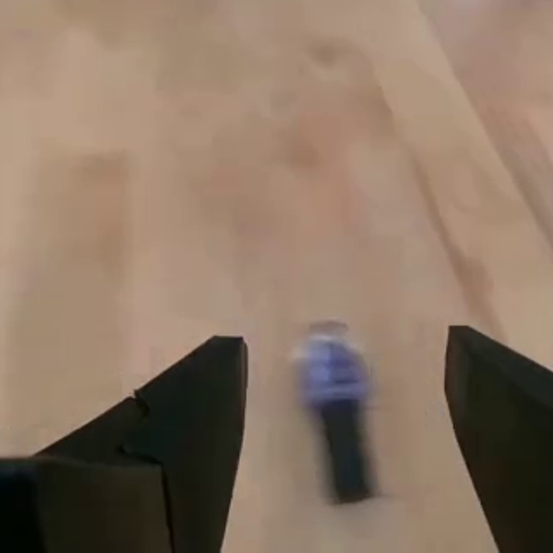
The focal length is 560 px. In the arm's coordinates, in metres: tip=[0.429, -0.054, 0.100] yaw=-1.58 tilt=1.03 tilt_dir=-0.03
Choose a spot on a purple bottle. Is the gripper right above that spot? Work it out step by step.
Purple bottle: pixel (333, 374)
Going straight down, the gripper lands at: (314, 494)
Gap right in the image ~ 0.007 m
Gap up in the image ~ 0.037 m
Image right, in the arm's axes = (cos(yaw), sin(yaw)) = (cos(-1.58), sin(-1.58)) = (-0.009, -1.000)
Image up, in the arm's axes = (-sin(yaw), cos(yaw)) = (1.000, -0.009)
Move = gap right * image right + gap up * image up = 0.007 * (-0.009, -1.000) + 0.037 * (1.000, -0.009) = (0.037, -0.007) m
Goal = tip + move = (0.429, -0.054) + (0.037, -0.007) = (0.466, -0.061) m
Length of the move = sqrt(0.037**2 + (-0.007)**2) = 0.038 m
Lined up (within 0.02 m)? 0.038 >= 0.02, so no
